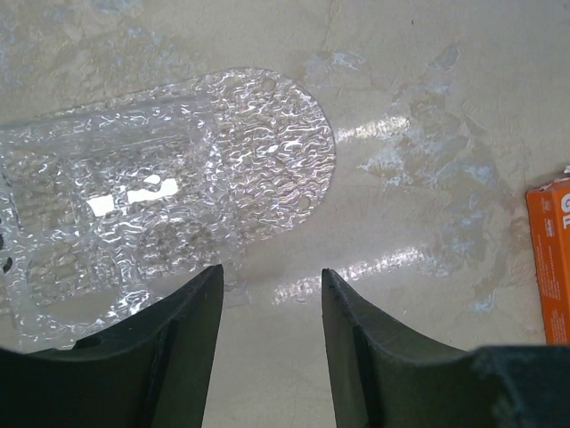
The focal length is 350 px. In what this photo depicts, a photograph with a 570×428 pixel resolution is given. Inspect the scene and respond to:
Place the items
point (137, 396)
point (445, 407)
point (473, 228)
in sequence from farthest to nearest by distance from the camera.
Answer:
point (473, 228), point (137, 396), point (445, 407)

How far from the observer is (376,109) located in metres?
0.250

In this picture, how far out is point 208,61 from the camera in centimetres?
23.2

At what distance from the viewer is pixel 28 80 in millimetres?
218

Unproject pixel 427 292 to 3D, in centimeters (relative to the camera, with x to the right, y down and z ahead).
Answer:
(10.3, 5.7, 26.1)

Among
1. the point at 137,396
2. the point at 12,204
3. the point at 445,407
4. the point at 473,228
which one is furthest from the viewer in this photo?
the point at 473,228

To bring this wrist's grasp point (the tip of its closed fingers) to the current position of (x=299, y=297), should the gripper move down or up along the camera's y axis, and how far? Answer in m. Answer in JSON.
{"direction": "down", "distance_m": 0.033}

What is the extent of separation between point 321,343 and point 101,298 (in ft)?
0.509

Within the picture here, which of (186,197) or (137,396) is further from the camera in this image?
(186,197)

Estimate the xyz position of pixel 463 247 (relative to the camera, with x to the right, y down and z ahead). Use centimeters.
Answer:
(13.2, 2.3, 26.3)

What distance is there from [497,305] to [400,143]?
0.149 m

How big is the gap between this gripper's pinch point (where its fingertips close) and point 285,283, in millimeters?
100

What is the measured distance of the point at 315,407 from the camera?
0.253 meters

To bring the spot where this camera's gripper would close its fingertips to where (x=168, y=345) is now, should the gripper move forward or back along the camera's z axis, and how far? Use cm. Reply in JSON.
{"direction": "back", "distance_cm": 7.0}

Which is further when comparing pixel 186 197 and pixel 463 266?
pixel 463 266

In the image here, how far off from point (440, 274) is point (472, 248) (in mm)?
32

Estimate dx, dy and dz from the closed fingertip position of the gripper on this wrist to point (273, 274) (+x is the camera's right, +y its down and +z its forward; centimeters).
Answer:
(-0.4, 1.6, 9.6)

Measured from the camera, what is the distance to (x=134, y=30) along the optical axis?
0.225m

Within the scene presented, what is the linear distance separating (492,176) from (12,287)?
13.58 inches

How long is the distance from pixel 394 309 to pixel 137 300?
182 millimetres

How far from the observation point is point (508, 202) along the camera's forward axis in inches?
10.52

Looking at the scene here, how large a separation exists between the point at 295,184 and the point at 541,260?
0.199 metres

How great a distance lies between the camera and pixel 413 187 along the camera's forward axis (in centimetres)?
25.6

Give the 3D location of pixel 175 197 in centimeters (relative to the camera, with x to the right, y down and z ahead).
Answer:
(-7.7, -1.3, 23.2)

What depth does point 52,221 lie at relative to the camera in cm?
22.2

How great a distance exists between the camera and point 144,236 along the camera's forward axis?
9.06 inches

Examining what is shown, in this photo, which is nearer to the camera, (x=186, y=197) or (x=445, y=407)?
(x=445, y=407)
